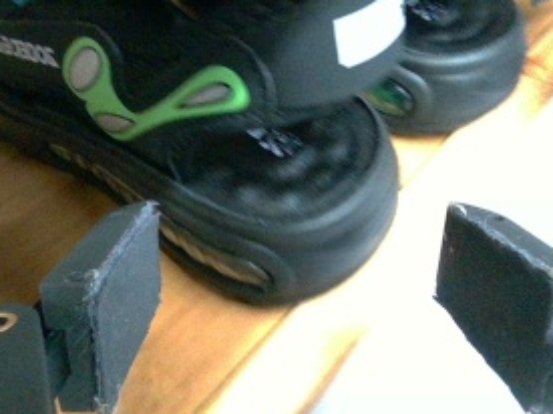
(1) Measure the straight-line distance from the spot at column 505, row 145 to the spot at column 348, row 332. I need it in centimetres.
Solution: ~9.8 centimetres
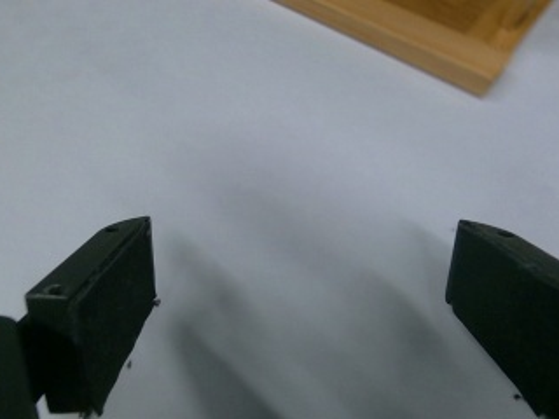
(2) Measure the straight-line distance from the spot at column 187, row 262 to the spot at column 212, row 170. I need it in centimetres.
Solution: ~3.7 centimetres
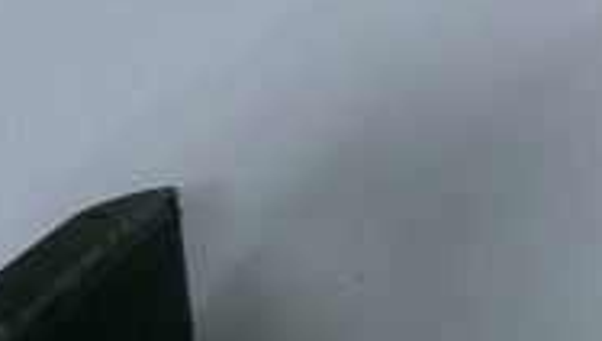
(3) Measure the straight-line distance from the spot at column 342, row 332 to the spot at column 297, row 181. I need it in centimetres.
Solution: ~2.6 centimetres
